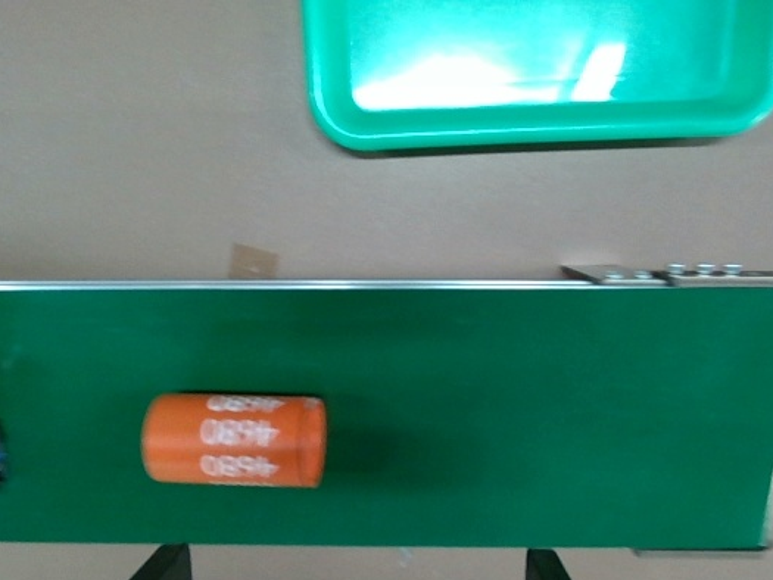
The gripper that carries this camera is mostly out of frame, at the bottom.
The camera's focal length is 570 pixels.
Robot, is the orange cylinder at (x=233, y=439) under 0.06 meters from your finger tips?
Nope.
